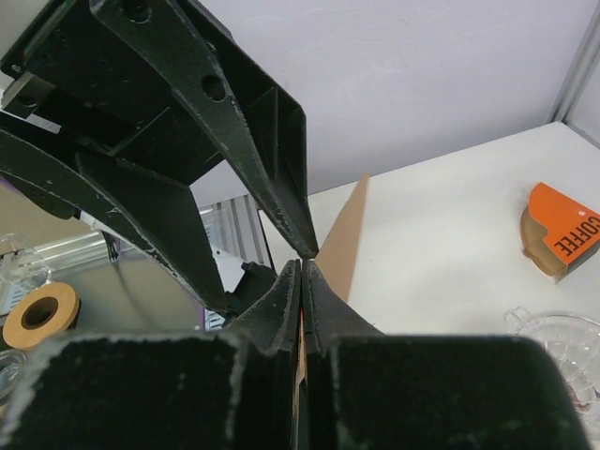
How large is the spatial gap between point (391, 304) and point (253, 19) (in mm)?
489

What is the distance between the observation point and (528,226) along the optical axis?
610mm

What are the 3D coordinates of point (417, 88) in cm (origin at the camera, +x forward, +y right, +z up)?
(70.5, 22.0, 26.8)

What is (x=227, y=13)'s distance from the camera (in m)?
0.536

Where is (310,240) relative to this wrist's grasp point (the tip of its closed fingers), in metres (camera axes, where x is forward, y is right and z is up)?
(0.012, 0.004, 0.011)

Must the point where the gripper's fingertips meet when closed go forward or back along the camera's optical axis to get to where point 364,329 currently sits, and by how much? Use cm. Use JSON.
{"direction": "back", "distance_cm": 7.0}

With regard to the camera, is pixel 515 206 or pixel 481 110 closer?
pixel 515 206

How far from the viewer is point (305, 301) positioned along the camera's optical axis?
101mm

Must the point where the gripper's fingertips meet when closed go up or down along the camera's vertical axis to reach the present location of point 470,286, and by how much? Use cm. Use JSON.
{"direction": "down", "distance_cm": 7.8}

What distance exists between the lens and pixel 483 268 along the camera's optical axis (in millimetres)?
602

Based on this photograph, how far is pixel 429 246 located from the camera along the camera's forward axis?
64.4 centimetres

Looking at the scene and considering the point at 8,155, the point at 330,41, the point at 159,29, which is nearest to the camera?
the point at 159,29

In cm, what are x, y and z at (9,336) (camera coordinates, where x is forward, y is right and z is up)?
(59.2, -48.1, -17.8)

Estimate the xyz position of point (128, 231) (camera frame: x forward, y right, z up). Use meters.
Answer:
(0.166, -0.080, -0.002)

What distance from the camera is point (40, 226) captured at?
0.751 meters

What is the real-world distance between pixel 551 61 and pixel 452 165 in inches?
11.17

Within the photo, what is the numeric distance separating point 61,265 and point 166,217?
0.700 m

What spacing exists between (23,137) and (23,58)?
2.8 cm

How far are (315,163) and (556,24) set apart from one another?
520 mm

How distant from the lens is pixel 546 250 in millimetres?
562

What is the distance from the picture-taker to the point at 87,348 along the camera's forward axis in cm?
3.3

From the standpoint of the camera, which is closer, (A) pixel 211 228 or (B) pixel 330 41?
(B) pixel 330 41

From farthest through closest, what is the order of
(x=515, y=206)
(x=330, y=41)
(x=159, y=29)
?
(x=515, y=206) → (x=330, y=41) → (x=159, y=29)

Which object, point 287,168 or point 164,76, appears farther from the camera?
point 287,168

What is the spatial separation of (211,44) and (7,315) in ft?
2.322

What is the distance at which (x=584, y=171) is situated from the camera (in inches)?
27.93

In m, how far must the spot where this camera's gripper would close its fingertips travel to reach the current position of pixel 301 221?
0.023
